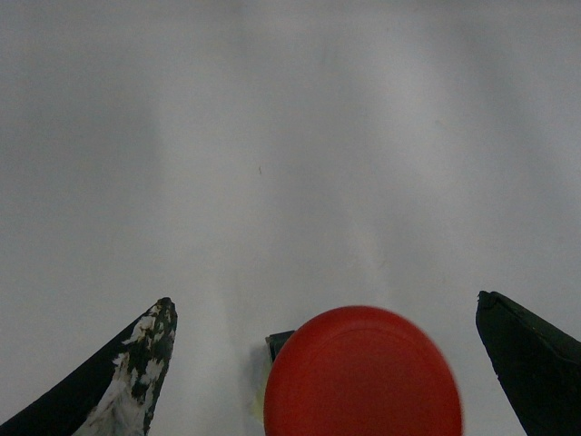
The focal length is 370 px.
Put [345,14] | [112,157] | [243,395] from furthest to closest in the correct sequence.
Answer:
[345,14] → [112,157] → [243,395]

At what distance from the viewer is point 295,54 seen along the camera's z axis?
188mm

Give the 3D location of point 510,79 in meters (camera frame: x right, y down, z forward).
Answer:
(0.118, -0.081, 0.201)

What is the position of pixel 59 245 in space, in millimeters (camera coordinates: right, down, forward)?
(-92, 8, 140)

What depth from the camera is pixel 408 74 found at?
0.633ft

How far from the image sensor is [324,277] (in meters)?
0.148

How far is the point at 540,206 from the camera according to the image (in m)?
0.174

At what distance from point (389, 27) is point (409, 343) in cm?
19.0

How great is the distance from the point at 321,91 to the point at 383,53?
0.045 meters

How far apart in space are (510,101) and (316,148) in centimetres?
11.4

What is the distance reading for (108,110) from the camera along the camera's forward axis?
0.163 meters

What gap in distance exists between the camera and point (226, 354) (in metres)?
0.133

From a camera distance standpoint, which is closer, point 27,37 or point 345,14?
point 27,37

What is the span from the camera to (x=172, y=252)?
144 millimetres

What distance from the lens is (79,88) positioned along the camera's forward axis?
16.5 centimetres

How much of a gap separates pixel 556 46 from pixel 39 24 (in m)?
0.280

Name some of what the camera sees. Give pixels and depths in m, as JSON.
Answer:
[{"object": "red button", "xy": [363, 378], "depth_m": 0.072}]

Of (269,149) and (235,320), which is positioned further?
(269,149)
